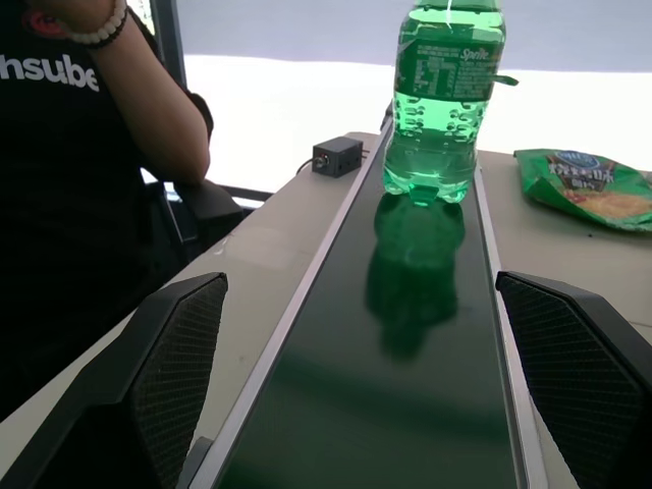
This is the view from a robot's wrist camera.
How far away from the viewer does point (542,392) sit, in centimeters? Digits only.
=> 8.3
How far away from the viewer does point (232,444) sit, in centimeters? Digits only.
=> 12.4
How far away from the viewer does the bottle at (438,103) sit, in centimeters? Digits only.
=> 25.4
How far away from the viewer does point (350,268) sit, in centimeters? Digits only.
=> 20.9
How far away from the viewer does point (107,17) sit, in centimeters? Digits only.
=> 44.0
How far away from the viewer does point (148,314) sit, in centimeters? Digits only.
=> 7.4
